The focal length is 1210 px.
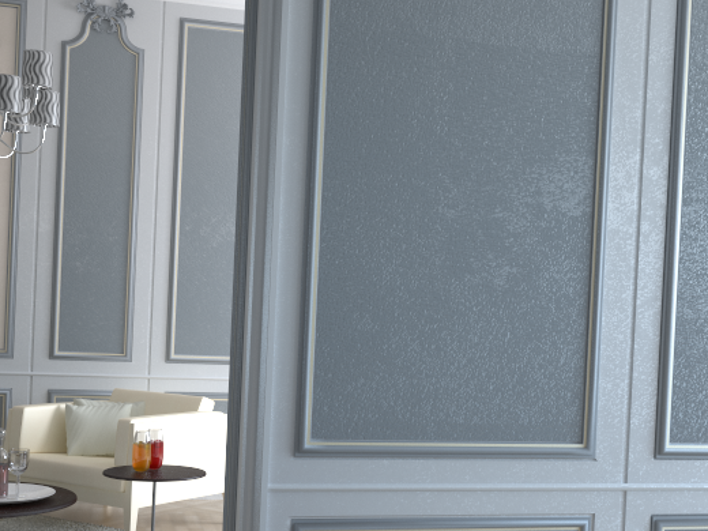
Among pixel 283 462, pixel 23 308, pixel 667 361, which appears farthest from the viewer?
pixel 23 308

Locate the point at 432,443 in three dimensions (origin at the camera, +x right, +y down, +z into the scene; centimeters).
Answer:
(20, 46, 313)

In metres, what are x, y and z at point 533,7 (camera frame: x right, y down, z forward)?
(0.48, -0.68, 3.21)

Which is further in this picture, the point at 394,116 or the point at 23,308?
the point at 23,308

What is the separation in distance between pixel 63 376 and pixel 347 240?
3778 mm

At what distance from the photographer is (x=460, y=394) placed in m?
3.16

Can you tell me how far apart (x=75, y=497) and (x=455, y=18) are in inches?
118

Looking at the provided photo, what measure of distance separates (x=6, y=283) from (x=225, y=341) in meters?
1.15

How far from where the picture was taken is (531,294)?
320 centimetres

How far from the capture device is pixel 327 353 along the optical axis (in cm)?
309

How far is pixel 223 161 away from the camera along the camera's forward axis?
263 inches

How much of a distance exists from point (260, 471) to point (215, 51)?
403 centimetres

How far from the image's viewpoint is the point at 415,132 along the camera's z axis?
3141mm

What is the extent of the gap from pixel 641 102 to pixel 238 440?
1412 millimetres

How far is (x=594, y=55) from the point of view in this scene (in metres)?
3.24

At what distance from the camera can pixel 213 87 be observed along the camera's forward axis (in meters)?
6.68

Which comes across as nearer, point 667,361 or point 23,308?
point 667,361

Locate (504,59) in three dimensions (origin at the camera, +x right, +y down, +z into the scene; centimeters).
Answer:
(40, -54, 319)

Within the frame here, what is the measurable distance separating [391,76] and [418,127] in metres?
0.14

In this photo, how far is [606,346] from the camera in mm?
3239

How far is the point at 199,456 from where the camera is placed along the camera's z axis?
5.78 m

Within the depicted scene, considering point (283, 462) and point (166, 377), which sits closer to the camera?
point (283, 462)

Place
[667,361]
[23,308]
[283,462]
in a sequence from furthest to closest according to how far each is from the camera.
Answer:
[23,308] → [667,361] → [283,462]
